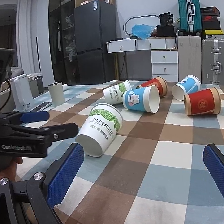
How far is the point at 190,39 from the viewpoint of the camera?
1.403 m

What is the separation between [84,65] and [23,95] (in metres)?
1.580

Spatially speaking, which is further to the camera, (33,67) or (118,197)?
(33,67)

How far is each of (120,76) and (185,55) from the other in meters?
1.251

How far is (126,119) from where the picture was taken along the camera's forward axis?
0.367 metres

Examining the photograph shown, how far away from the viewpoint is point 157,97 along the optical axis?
15.16 inches

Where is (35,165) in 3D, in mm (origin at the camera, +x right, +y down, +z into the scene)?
(-157, 103, 246)

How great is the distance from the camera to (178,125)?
29.8 cm

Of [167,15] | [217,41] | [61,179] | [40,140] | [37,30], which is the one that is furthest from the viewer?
[37,30]

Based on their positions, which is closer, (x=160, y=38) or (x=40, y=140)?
(x=40, y=140)

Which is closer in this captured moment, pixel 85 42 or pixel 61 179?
pixel 61 179

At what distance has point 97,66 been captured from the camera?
2.152m

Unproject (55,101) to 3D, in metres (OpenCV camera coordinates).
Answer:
(-0.323, -0.056, 0.778)

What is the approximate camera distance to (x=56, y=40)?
8.071 feet

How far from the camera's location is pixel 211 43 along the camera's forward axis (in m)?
1.281

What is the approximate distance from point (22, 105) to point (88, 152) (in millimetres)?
820

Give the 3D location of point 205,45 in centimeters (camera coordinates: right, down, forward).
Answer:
(108.5, -80.9, 133.1)

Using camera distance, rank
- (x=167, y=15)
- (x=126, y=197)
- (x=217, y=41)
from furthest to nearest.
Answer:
(x=167, y=15) > (x=217, y=41) > (x=126, y=197)

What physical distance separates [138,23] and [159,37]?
0.623 metres

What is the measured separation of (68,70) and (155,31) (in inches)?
68.01

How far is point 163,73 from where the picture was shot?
1.765 meters

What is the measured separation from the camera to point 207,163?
0.290 feet

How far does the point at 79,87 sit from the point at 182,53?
1289 millimetres
